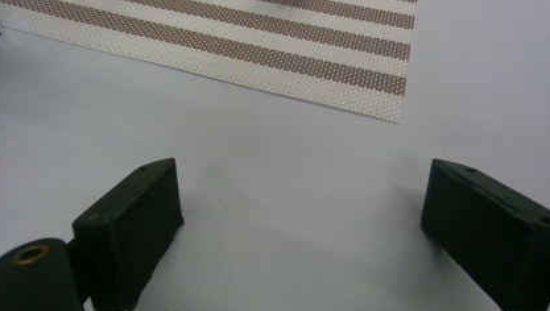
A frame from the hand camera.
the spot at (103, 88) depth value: 12.7 centimetres
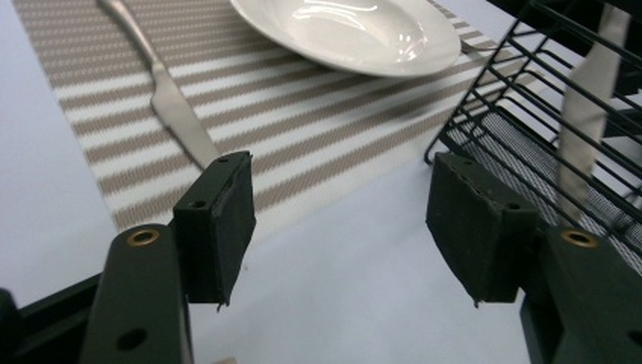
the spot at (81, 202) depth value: 15.7 centimetres
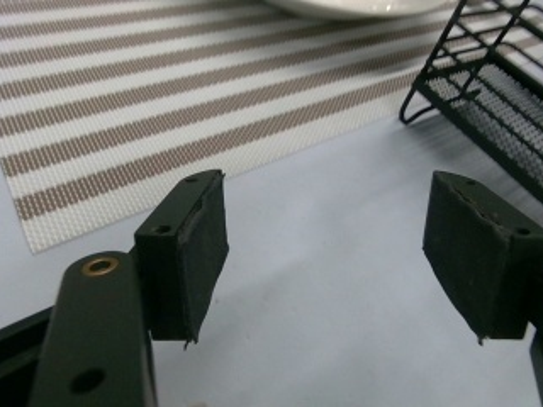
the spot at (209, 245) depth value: 9.3 centimetres
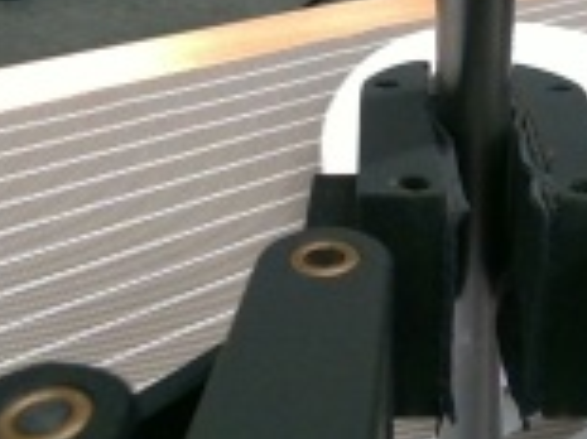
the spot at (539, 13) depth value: 44.8 centimetres
